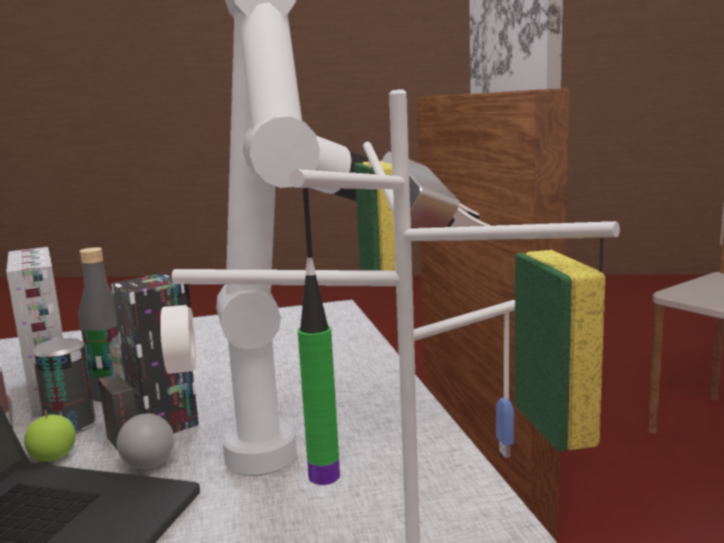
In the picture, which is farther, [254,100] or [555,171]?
[555,171]

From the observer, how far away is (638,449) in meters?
2.099

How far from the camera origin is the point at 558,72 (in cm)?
151.9

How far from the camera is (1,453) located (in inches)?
31.96

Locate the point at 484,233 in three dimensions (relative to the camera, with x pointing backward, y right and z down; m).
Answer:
(-0.427, 0.077, -0.024)

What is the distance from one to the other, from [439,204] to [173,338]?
0.360m

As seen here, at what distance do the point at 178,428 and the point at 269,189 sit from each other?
379 mm

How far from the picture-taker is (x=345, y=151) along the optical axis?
0.710 m

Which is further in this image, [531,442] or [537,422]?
[531,442]

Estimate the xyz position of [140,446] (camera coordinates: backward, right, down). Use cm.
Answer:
(-80.2, -26.1, 20.6)

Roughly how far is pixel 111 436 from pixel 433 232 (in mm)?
629

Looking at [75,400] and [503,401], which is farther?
[75,400]

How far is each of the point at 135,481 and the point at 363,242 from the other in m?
0.410

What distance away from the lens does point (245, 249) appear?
2.495ft

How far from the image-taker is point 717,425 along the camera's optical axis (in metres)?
2.221

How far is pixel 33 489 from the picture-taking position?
778mm

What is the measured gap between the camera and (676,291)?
2.119 meters
